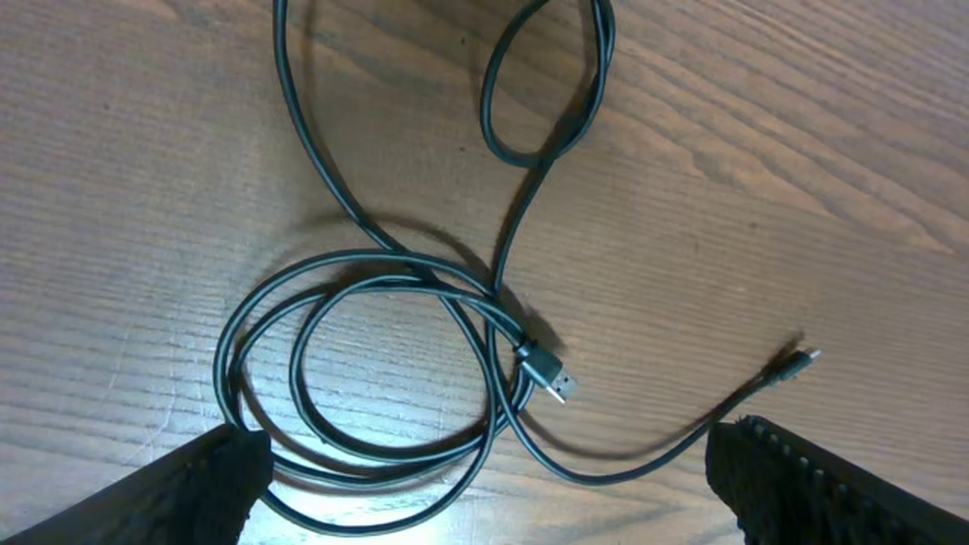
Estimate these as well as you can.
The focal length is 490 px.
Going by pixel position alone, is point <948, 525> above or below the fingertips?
below

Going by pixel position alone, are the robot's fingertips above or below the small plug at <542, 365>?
below

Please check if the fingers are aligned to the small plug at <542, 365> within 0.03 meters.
no

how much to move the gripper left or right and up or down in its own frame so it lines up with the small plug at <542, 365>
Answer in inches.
1.0 right / 2.7 down

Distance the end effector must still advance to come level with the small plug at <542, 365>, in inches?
4.6

